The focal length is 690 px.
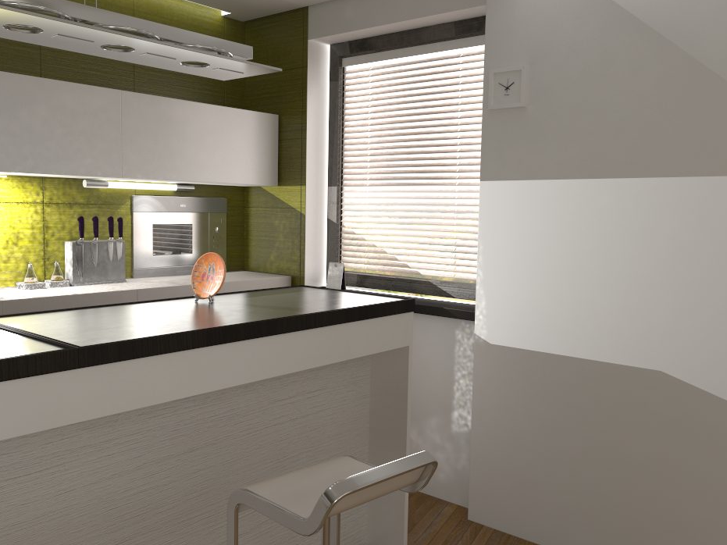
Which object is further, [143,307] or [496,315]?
[496,315]

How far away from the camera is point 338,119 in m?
4.14

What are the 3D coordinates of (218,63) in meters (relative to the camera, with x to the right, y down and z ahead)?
(-0.50, -0.71, 2.35)

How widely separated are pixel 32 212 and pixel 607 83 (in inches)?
109

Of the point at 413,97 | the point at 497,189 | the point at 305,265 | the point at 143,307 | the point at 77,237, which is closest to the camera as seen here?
the point at 143,307

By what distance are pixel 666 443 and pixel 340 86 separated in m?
2.62

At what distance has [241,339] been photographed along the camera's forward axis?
85.7 inches

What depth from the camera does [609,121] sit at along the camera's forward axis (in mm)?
2841

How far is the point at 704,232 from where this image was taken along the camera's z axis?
2.64 meters

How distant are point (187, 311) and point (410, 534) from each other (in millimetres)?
1573

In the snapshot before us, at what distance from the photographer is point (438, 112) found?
3.72 m

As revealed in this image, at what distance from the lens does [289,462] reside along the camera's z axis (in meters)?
2.68

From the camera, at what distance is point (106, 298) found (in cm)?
329

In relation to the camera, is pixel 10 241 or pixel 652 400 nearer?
pixel 652 400

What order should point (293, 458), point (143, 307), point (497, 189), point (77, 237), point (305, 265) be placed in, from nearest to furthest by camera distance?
point (143, 307), point (293, 458), point (497, 189), point (77, 237), point (305, 265)

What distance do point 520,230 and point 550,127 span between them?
467 millimetres

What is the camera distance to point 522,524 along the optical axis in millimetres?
3203

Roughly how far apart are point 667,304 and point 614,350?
0.29 metres

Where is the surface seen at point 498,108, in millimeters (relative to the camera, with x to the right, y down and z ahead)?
(609, -742, 3129)

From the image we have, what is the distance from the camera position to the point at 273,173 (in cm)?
422

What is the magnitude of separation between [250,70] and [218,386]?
3.68 feet

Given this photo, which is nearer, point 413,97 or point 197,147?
point 197,147

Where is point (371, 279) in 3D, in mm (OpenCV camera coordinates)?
(45, 39, 4043)
